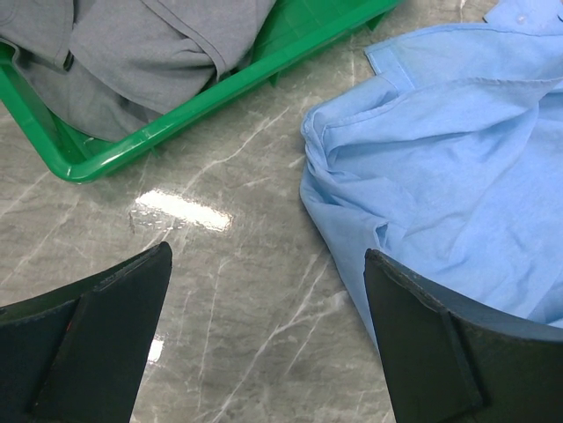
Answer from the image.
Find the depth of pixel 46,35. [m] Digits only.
0.266
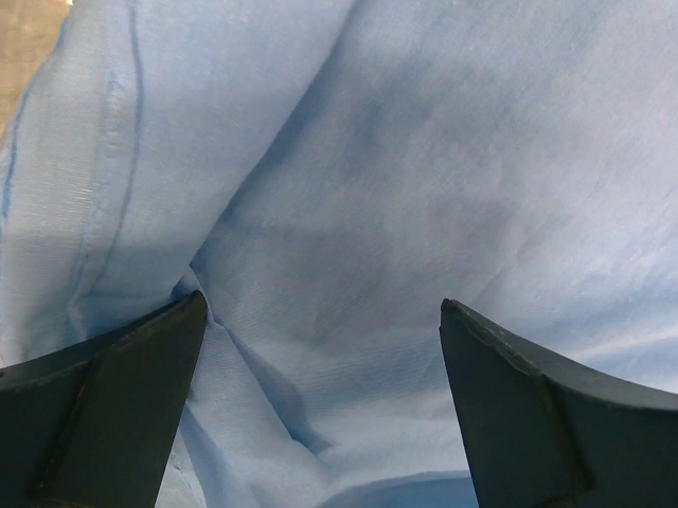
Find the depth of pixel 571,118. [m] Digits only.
0.153
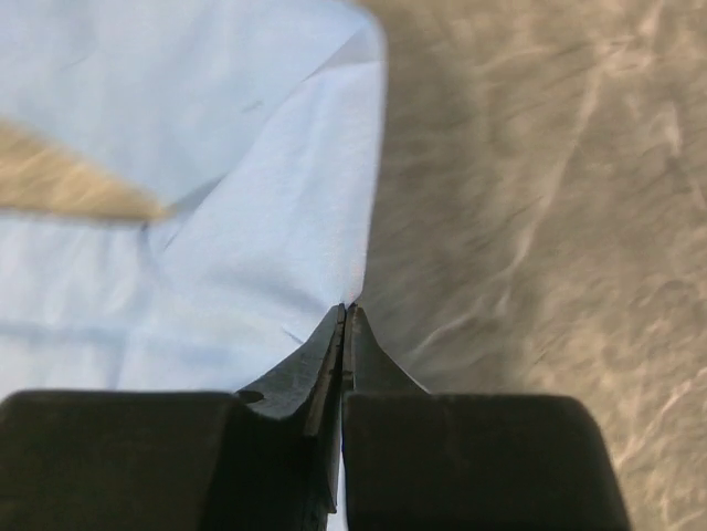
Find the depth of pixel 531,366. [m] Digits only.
0.294
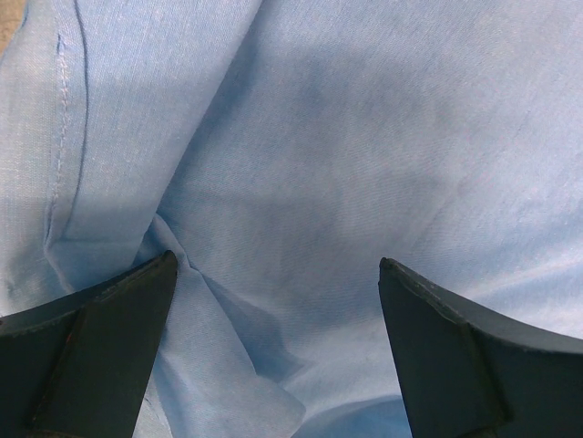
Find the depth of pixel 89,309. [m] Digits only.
0.088
